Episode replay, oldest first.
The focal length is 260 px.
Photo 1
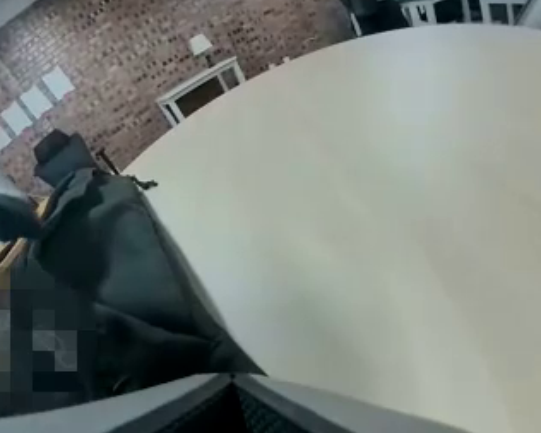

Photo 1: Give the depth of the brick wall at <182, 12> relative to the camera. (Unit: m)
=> 2.370 m
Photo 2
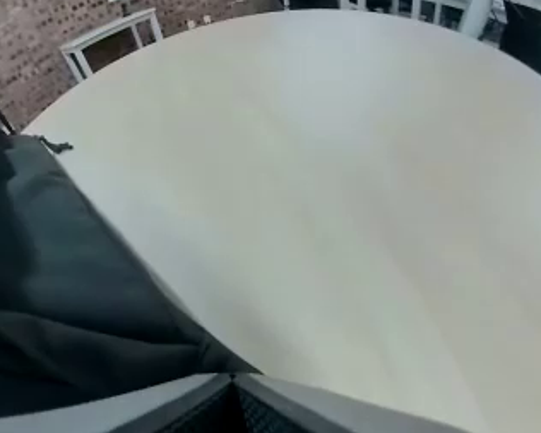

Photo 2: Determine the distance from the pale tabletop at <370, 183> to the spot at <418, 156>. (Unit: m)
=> 0.064 m
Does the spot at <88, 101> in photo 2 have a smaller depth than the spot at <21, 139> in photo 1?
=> Yes
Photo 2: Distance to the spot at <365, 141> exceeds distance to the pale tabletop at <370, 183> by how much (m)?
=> 0.036 m
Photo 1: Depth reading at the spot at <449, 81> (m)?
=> 0.320 m
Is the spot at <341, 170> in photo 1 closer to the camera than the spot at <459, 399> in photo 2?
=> No
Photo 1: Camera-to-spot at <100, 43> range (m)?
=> 2.043 m
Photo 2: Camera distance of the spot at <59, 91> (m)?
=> 1.966 m
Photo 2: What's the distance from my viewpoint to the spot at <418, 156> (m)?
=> 0.224 m
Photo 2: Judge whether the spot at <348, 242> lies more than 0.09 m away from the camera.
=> Yes
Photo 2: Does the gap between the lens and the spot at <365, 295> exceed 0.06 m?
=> Yes
